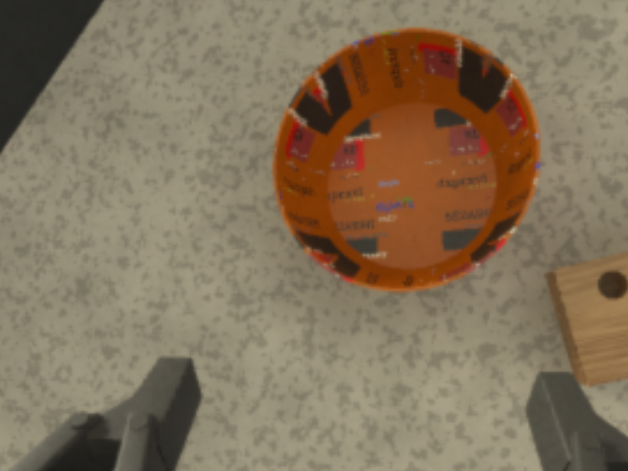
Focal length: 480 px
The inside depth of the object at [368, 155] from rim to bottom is 59 mm.
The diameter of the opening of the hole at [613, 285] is 17 mm.
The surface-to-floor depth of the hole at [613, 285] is 18 mm.
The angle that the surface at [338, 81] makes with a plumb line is 11 degrees.
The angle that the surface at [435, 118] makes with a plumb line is 89 degrees.
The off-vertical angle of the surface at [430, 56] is 11 degrees.
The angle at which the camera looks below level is 71 degrees.
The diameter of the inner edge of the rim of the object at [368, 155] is 150 mm.
